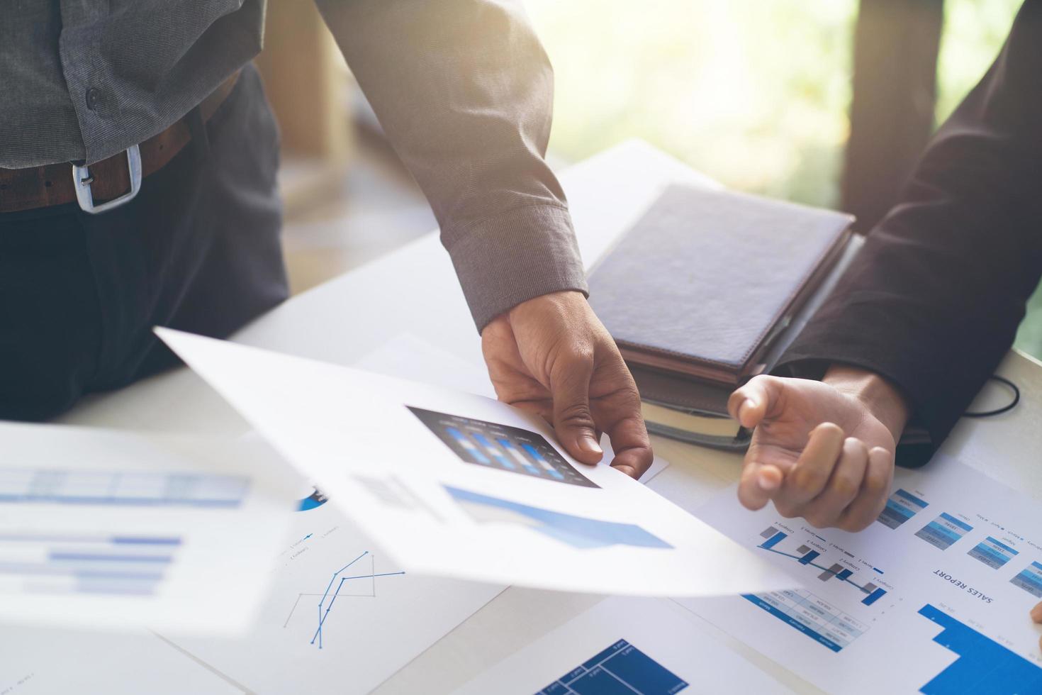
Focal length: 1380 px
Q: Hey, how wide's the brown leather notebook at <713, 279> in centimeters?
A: 14.2 centimeters
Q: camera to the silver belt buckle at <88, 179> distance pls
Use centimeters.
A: 84.1 centimeters
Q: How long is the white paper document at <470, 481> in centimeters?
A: 33.7 centimeters
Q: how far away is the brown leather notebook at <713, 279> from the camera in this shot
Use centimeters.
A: 95.2 centimeters
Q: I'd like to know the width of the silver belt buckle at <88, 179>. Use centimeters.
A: 4.3 centimeters
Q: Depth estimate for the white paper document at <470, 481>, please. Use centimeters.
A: 69.0 centimeters
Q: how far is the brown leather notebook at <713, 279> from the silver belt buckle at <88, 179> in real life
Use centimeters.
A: 41.6 centimeters
